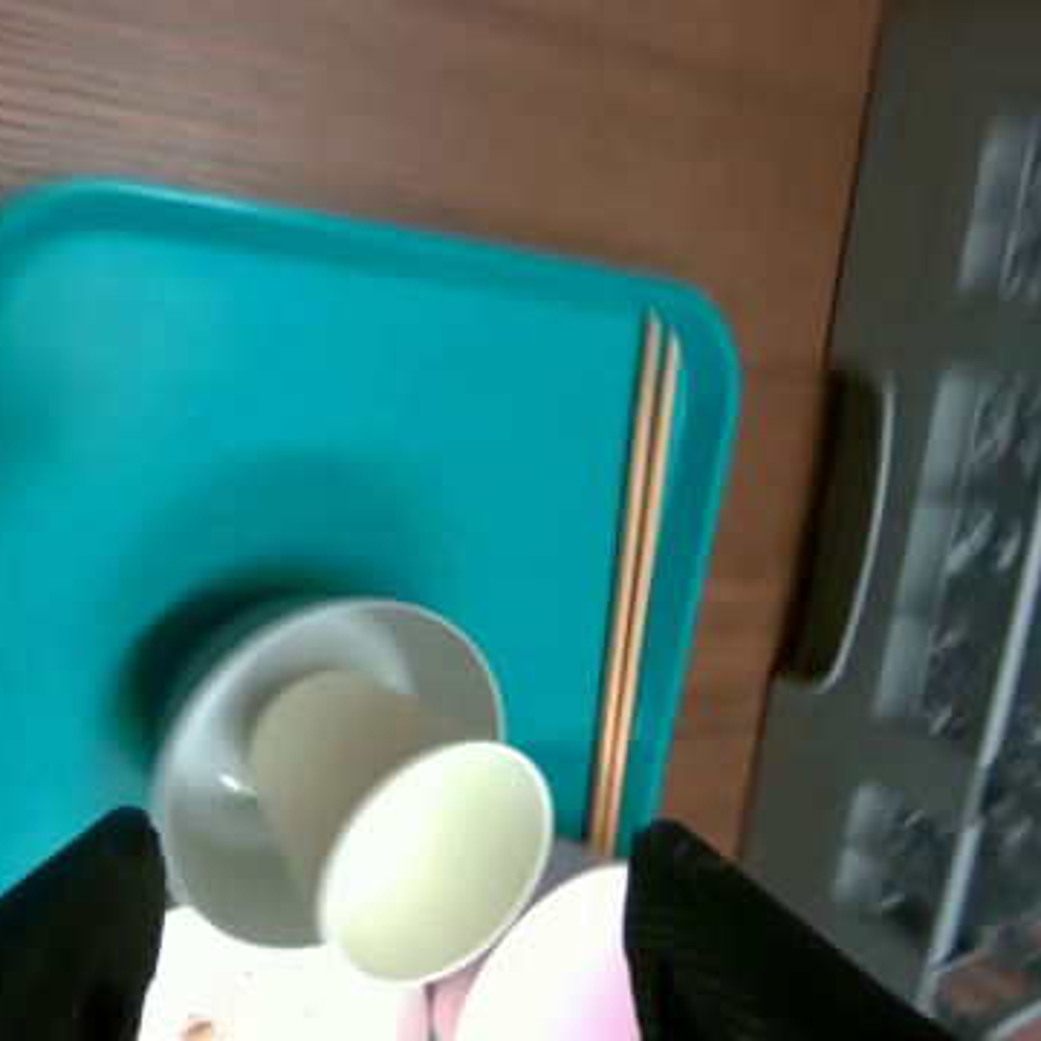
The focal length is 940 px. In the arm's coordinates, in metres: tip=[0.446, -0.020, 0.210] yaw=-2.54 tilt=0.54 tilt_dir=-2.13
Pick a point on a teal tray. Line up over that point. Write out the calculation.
Teal tray: at (264, 403)
Spot straight below the gripper: (45, 476)
Offset right in the image ~ 0.068 m
Offset up in the image ~ 0.018 m
Image right, in the arm's axes = (cos(yaw), sin(yaw)) = (cos(-2.54), sin(-2.54)) = (-0.824, -0.566)
Image up, in the arm's axes = (-sin(yaw), cos(yaw)) = (0.566, -0.824)
Move = offset right * image right + offset up * image up = 0.068 * (-0.824, -0.566) + 0.018 * (0.566, -0.824) = (-0.046, -0.053) m
Target = tip + move = (0.446, -0.020) + (-0.046, -0.053) = (0.400, -0.073) m
Distance to move = sqrt((-0.046)**2 + (-0.053)**2) = 0.070 m
Lined up before moving (within 0.02 m)? 0.070 >= 0.02, so no
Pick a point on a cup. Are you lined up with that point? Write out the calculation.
Cup: at (406, 808)
Spot straight below the gripper: (45, 476)
Offset right in the image ~ 0.074 m
Offset up in the image ~ -0.083 m
Image right, in the arm's axes = (cos(yaw), sin(yaw)) = (cos(-2.54), sin(-2.54)) = (-0.824, -0.566)
Image up, in the arm's axes = (-sin(yaw), cos(yaw)) = (0.566, -0.824)
Move = offset right * image right + offset up * image up = 0.074 * (-0.824, -0.566) + (-0.083) * (0.566, -0.824) = (-0.108, 0.027) m
Target = tip + move = (0.446, -0.020) + (-0.108, 0.027) = (0.338, 0.007) m
Distance to move = sqrt((-0.108)**2 + 0.027**2) = 0.111 m
Lined up (within 0.02 m)? 0.111 >= 0.02, so no
